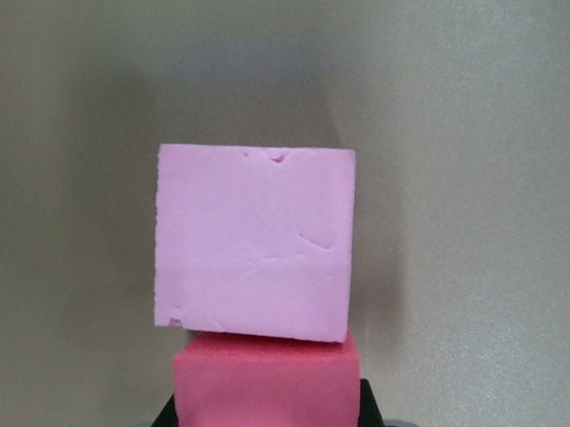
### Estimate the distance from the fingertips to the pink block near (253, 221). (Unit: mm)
79 mm

